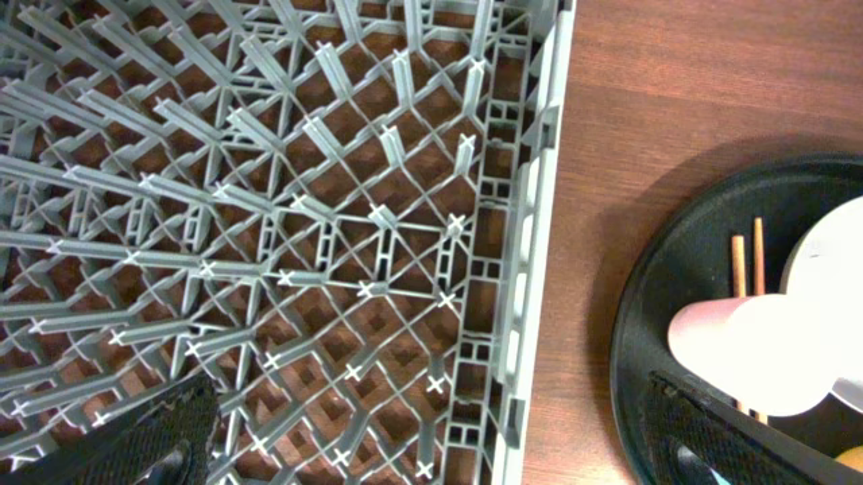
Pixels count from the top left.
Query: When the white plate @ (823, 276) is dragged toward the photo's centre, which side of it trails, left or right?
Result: right
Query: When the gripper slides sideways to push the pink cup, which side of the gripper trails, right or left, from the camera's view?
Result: left
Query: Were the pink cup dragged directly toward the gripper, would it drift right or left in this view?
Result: left
